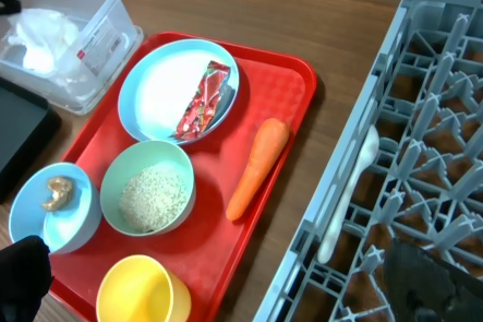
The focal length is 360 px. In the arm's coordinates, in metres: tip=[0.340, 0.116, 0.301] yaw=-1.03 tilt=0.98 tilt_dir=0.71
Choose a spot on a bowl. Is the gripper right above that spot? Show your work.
Bowl: pixel (147, 153)
Going straight down, the gripper lands at: (282, 308)
Offset right in the picture ~ -0.160 m
Offset up in the picture ~ 0.180 m
Picture right, in the arm's axes = (cos(yaw), sin(yaw)) = (cos(-1.03), sin(-1.03)) = (0.515, -0.857)
Picture up, in the arm's axes = (-sin(yaw), cos(yaw)) = (0.857, 0.515)
Move = offset right * picture right + offset up * picture up = -0.160 * (0.515, -0.857) + 0.180 * (0.857, 0.515) = (0.072, 0.230) m
Goal = tip + move = (0.340, 0.116) + (0.072, 0.230) = (0.412, 0.346) m
Distance to move = sqrt(0.072**2 + 0.230**2) = 0.241 m
Lined up (within 0.02 m)? 0.241 >= 0.02, so no
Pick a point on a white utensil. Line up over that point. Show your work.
White utensil: pixel (370, 145)
Going straight down, the gripper lands at: (282, 308)
Offset right in the picture ~ 0.102 m
Offset up in the picture ~ 0.154 m
Picture right, in the arm's axes = (cos(yaw), sin(yaw)) = (cos(-1.03), sin(-1.03)) = (0.515, -0.857)
Picture up, in the arm's axes = (-sin(yaw), cos(yaw)) = (0.857, 0.515)
Move = offset right * picture right + offset up * picture up = 0.102 * (0.515, -0.857) + 0.154 * (0.857, 0.515) = (0.185, -0.008) m
Goal = tip + move = (0.340, 0.116) + (0.185, -0.008) = (0.525, 0.108) m
Distance to move = sqrt(0.185**2 + (-0.008)**2) = 0.185 m
Already lined up (within 0.02 m)? 0.185 >= 0.02, so no
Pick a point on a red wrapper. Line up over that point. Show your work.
Red wrapper: pixel (198, 115)
Going straight down, the gripper lands at: (282, 308)
Offset right in the picture ~ -0.097 m
Offset up in the picture ~ 0.235 m
Picture right, in the arm's axes = (cos(yaw), sin(yaw)) = (cos(-1.03), sin(-1.03)) = (0.515, -0.857)
Picture up, in the arm's axes = (-sin(yaw), cos(yaw)) = (0.857, 0.515)
Move = offset right * picture right + offset up * picture up = -0.097 * (0.515, -0.857) + 0.235 * (0.857, 0.515) = (0.151, 0.204) m
Goal = tip + move = (0.340, 0.116) + (0.151, 0.204) = (0.491, 0.320) m
Distance to move = sqrt(0.151**2 + 0.204**2) = 0.254 m
Already lined up (within 0.02 m)? 0.254 >= 0.02, so no
